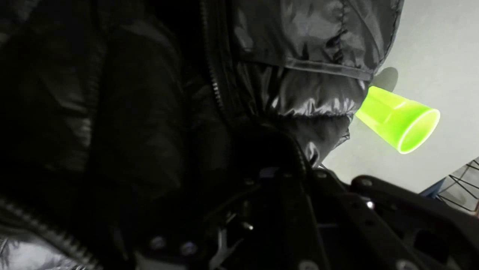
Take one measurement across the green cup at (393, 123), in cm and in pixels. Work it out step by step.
Actual span ~ 7.9 cm
Edges: (385, 140), (407, 98)
Apparent span = sqrt((407 - 385)**2 + (140 - 98)**2) = 47 px
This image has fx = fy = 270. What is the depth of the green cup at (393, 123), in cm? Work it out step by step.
Depth = focal length * actual span / apparent span = 270 * 7.9 / 47 = 45.4 cm
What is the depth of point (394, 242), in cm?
7.7
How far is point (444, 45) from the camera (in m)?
0.544
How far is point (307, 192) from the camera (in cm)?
12.2
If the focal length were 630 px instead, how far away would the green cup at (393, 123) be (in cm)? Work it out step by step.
Depth = focal length * actual span / apparent span = 630 * 7.9 / 47 = 105.9 cm
